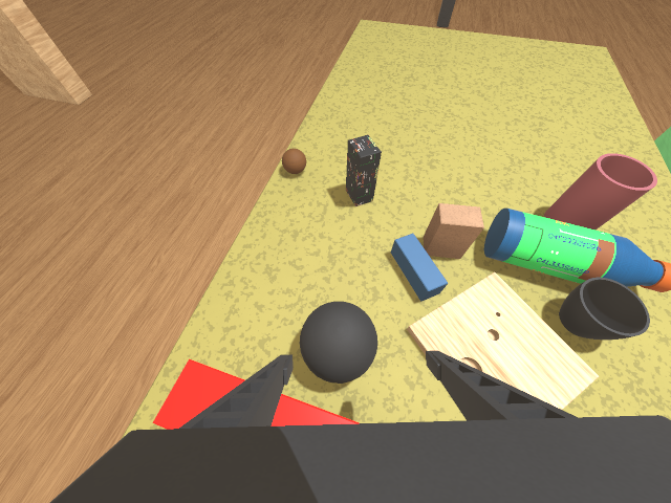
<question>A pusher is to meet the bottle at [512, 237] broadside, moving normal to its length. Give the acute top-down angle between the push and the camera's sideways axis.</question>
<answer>70°</answer>
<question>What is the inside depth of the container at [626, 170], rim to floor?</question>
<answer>8 cm</answer>
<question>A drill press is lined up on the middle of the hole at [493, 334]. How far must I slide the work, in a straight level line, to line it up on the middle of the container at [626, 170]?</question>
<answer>20 cm</answer>
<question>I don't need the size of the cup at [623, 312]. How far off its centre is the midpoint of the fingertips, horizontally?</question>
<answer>24 cm</answer>
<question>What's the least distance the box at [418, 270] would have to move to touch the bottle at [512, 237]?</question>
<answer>6 cm</answer>
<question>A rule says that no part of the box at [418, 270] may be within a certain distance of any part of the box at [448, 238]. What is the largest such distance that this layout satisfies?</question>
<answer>1 cm</answer>
